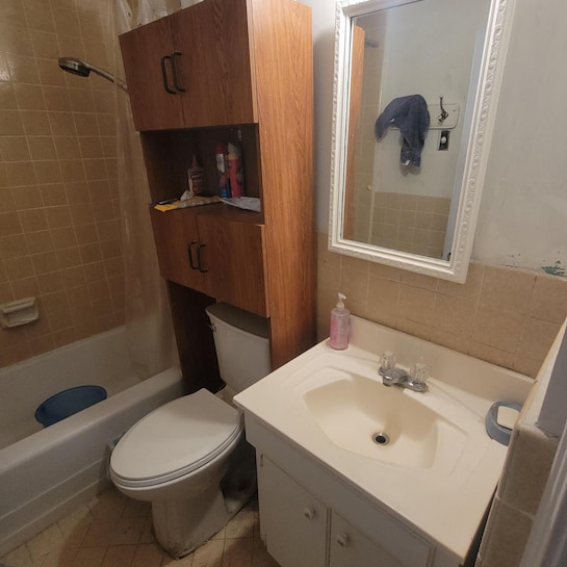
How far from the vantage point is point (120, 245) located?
2074 millimetres

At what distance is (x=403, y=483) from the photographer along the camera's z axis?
70 centimetres

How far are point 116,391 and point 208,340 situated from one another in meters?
0.78

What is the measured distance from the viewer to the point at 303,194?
1095mm

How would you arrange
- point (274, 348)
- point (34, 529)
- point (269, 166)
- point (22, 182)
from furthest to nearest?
1. point (22, 182)
2. point (34, 529)
3. point (274, 348)
4. point (269, 166)

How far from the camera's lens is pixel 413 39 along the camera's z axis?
85 centimetres

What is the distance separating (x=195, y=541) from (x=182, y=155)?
4.99ft

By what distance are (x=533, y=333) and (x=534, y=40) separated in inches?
25.0

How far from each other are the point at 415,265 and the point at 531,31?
1.81 ft

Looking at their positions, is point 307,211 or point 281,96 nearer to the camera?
point 281,96

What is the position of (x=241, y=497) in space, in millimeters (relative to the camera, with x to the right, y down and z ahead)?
(-172, 903, 1469)

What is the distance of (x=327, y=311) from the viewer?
50.2 inches

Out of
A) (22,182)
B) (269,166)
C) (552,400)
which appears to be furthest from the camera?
(22,182)

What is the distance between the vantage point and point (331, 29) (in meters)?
0.97

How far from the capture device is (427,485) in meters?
0.69

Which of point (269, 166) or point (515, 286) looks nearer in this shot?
point (515, 286)

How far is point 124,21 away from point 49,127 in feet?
2.23

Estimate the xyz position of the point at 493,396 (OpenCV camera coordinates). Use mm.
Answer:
(562, 303, 898)

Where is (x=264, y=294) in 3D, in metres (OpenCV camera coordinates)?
(-0.06, 0.04, 1.07)

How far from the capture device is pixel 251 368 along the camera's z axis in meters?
1.33

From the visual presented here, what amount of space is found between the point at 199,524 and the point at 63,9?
2.29 meters

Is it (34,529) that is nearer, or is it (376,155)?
(376,155)

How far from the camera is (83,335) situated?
204 centimetres
